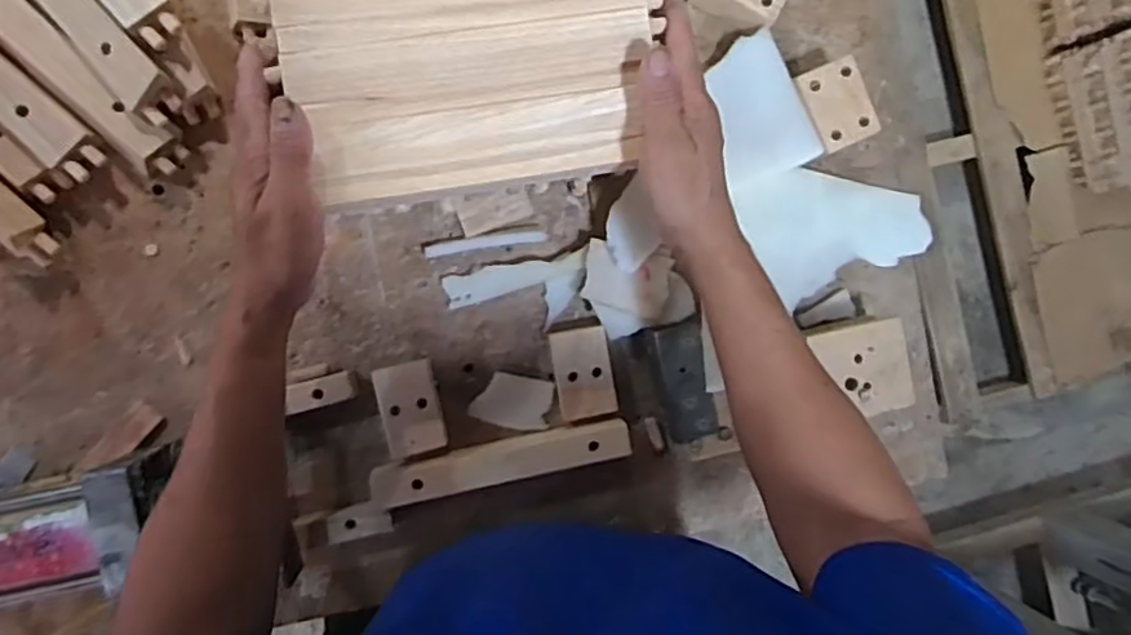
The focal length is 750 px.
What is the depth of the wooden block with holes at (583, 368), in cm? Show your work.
Opposite edges: (575, 328), (591, 418)
Real size ≈ 8.1 cm
Size in pixels = √((591 - 575)² + (418 - 328)²) = 91 px
Depth = focal length · real size / size in pixels = 750 · 8.1 / 91 = 66.8 cm
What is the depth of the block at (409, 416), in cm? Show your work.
Opposite edges: (399, 363), (421, 454)
Real size ≈ 8.1 cm
Size in pixels = √((421 - 399)² + (454 - 363)²) = 94 px
Depth = focal length · real size / size in pixels = 750 · 8.1 / 94 = 64.6 cm
